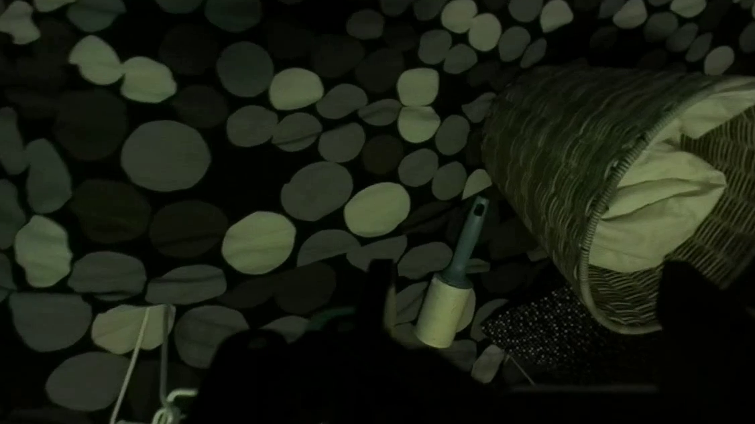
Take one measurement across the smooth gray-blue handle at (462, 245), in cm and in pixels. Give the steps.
Real span ~ 13.5 cm
Edges: (453, 285), (475, 198)
Span in pixels = sqrt((475 - 453)**2 + (285 - 198)**2) = 90 px
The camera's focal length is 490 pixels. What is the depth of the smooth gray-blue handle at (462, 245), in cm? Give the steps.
Depth = focal length * real span / span in pixels = 490 * 13.5 / 90 = 73.5 cm
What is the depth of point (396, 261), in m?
0.70
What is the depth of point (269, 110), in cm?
54.0
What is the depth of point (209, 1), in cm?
47.4
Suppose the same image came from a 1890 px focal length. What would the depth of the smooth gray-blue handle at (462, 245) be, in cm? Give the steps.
Depth = focal length * real span / span in pixels = 1890 * 13.5 / 90 = 283.5 cm
